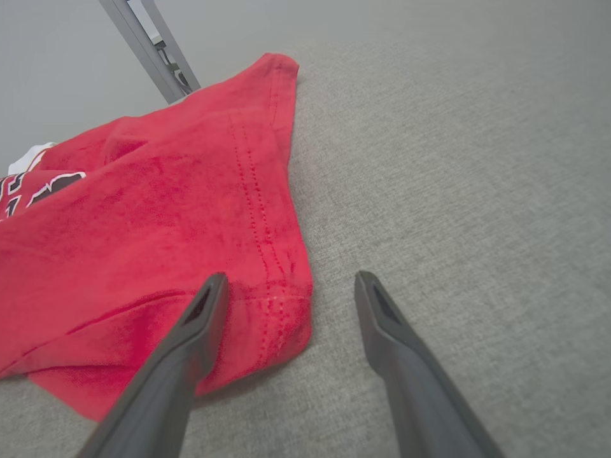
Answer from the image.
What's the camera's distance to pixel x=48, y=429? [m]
0.106 m
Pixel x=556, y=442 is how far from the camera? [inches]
2.8 in
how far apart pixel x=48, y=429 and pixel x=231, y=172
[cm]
11.9 cm
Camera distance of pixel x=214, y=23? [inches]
21.3 in
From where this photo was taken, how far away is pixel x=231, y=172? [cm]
13.0 cm
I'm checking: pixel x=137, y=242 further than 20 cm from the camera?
no
